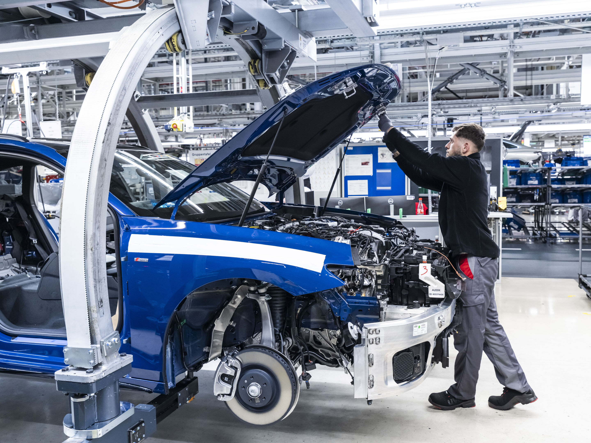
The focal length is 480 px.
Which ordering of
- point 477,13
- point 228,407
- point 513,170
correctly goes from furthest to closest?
point 513,170
point 477,13
point 228,407

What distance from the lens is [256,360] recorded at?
2373 mm

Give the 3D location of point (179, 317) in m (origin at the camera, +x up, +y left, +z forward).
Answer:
(-0.49, 0.59, 2.44)

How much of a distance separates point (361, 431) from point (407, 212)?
190 inches

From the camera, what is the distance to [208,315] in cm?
264

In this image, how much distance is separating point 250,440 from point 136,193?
1.56 m

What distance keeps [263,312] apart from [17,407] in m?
2.00

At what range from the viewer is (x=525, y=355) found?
4039mm

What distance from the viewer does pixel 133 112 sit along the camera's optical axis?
16.3 ft

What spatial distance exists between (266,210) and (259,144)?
103 cm

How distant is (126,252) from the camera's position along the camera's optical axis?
238cm

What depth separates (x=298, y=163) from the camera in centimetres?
323

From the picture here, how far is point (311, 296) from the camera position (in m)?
2.51

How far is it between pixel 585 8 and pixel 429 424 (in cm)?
457

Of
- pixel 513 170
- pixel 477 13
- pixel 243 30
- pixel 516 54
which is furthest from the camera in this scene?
pixel 513 170

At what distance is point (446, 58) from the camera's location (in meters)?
8.41

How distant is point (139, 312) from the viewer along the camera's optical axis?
2.35 m

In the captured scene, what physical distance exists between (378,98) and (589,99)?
6213 mm

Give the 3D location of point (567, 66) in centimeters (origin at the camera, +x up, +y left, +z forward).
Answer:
(346, -609, 1084)

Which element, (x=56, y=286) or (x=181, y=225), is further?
(x=56, y=286)

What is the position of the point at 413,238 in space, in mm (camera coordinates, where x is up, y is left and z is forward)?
(-115, -792, 3240)

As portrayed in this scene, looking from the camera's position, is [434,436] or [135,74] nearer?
[135,74]
